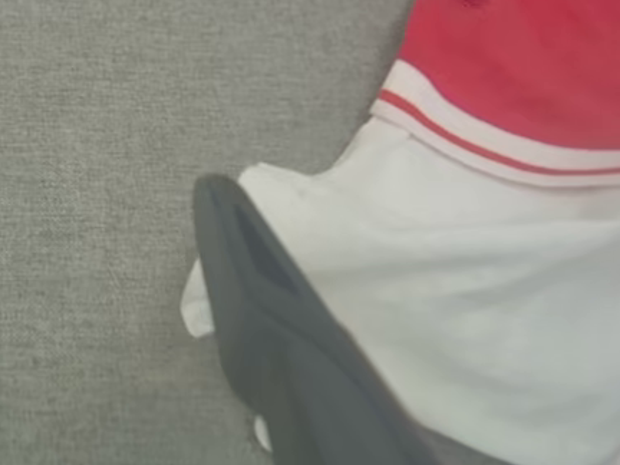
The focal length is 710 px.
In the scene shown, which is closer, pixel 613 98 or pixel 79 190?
pixel 79 190

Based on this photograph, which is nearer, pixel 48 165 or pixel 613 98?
pixel 48 165

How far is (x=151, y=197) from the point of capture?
196 millimetres

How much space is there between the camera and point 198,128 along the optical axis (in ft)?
0.69

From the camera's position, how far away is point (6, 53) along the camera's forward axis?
0.656ft

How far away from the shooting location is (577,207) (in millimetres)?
199

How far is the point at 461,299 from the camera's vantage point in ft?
0.60

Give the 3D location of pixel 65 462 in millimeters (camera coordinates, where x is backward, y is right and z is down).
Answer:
(-163, -56, 55)

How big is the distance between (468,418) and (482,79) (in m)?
0.10

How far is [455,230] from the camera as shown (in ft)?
0.59

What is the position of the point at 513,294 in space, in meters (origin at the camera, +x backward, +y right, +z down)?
(-0.184, 0.044, 0.014)

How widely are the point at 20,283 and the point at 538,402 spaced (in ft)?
0.41

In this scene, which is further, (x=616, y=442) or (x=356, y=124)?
(x=356, y=124)

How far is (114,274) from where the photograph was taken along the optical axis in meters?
0.18

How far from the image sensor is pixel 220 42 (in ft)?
0.75

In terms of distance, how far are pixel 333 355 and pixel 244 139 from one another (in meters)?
0.14

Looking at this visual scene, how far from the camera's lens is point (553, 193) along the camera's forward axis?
205 millimetres

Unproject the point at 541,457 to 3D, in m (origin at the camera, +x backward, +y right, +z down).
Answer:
(-0.197, 0.052, 0.053)

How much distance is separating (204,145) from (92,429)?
3.41 inches

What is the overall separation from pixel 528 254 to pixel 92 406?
0.11m

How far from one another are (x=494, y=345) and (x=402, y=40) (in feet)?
0.37
